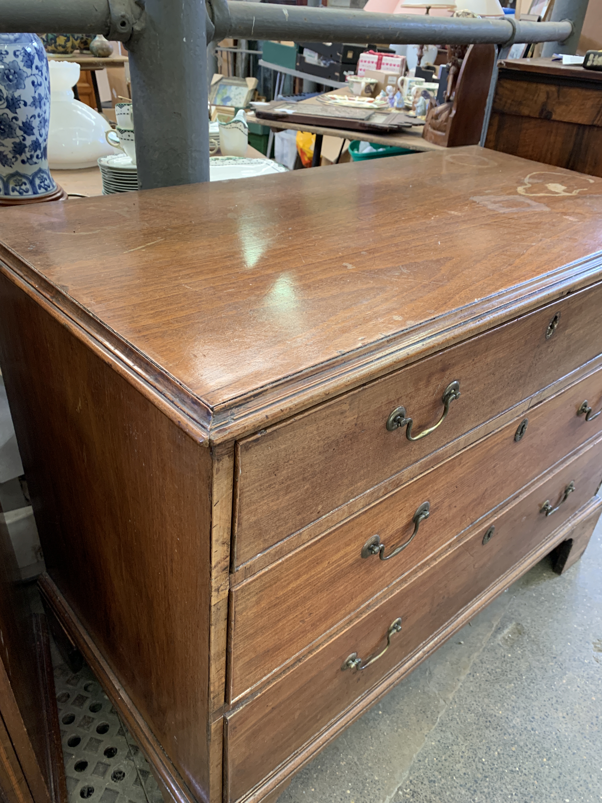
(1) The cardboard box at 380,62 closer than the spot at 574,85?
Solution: No.
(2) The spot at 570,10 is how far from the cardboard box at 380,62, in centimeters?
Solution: Roughly 173.3 cm.
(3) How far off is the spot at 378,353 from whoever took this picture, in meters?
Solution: Roughly 1.580 m.
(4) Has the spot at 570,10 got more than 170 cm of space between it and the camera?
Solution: Yes.
